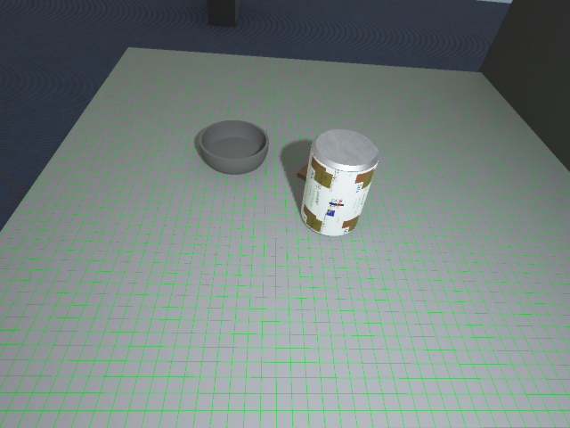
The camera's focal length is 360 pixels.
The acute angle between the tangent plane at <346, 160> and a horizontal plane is 1°.
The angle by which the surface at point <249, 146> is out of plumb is 89°.
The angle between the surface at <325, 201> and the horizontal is 90°.
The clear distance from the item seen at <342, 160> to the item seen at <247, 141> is 9cm.
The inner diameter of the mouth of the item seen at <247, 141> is 9cm.
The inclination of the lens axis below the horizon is 46°.
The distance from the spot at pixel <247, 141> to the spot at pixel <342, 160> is 23cm.
